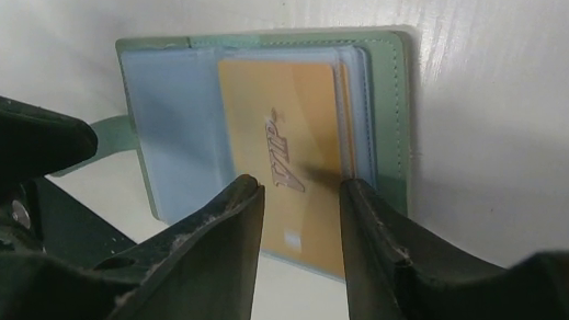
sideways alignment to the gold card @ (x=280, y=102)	0.8 centimeters to the left
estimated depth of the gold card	16.0 centimeters
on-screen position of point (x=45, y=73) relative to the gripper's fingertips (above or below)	above
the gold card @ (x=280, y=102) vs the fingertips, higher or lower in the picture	higher
